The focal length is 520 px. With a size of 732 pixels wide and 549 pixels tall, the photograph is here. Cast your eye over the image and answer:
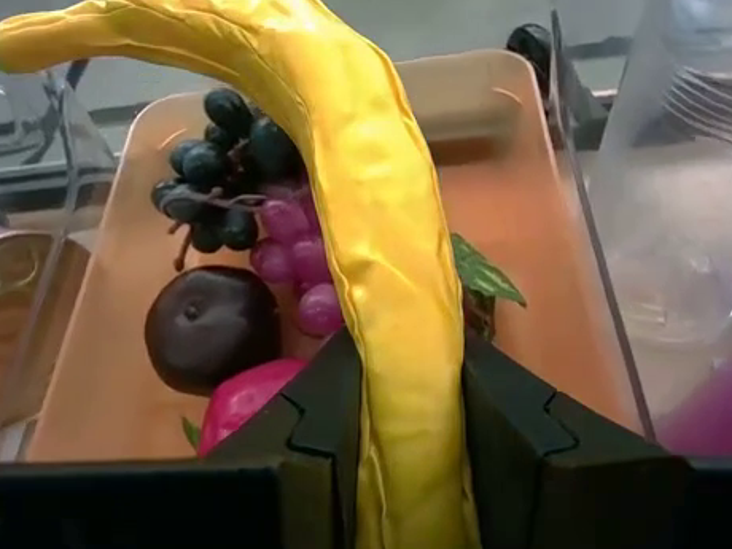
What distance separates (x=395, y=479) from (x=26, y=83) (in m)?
0.24

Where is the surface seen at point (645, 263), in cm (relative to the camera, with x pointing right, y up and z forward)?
(12.2, 0.5, 22.6)

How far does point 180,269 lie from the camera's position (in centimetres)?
24.4

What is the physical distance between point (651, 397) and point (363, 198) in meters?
0.16

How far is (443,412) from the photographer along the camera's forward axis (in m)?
0.09

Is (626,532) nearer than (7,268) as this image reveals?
Yes

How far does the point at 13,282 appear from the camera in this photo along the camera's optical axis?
211 mm

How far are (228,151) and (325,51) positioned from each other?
4.78 inches

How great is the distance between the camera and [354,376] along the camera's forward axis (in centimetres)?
8.1

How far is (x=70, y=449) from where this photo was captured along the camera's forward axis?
0.589 ft

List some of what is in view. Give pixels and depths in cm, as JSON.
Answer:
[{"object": "yellow banana", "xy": [333, 174], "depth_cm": 10.0}, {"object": "orange tray", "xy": [525, 159], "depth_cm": 23.1}, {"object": "dark plum", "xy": [210, 328], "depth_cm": 19.8}]

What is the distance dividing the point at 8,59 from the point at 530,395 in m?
0.14

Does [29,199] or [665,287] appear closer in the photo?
[665,287]

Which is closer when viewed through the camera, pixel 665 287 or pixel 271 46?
pixel 271 46

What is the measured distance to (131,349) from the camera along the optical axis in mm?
210

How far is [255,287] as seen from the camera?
208 mm

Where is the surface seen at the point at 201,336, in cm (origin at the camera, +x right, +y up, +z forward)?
(-6.3, -2.4, 19.8)

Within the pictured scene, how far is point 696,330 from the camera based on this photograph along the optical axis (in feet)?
0.69
